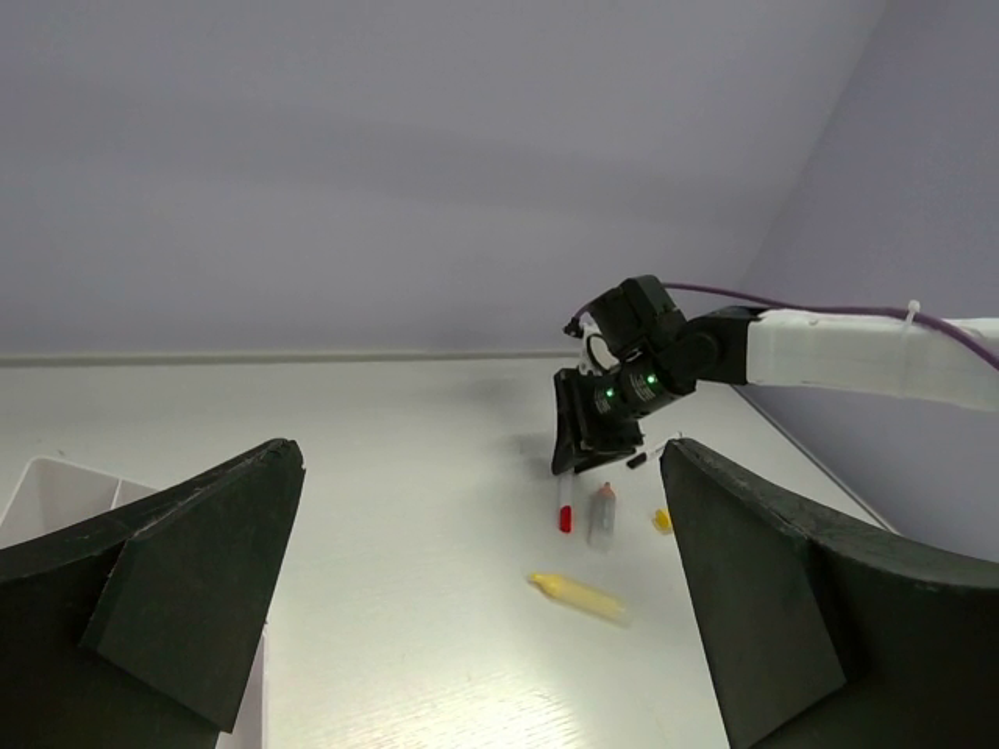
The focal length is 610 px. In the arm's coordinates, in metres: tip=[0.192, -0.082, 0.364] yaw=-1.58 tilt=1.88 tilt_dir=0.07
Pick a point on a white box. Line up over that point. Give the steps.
White box: at (56, 495)
Spot straight below the gripper: below the picture
Error right in the picture ≈ -0.231 m
Error up in the picture ≈ 0.178 m
Picture right, in the arm's axes = (cos(yaw), sin(yaw)) = (cos(-1.58), sin(-1.58)) = (-0.009, -1.000)
Picture up, in the arm's axes = (-sin(yaw), cos(yaw)) = (1.000, -0.009)
Move = error right × picture right + error up × picture up = -0.231 × (-0.009, -1.000) + 0.178 × (1.000, -0.009) = (0.180, 0.229) m
Goal = tip + move = (0.192, -0.082) + (0.180, 0.229) = (0.372, 0.147) m
Length of the move = √(0.180² + 0.229²) = 0.291 m
Lined up to begin with (within 0.02 m)? 0.291 ≥ 0.02, so no
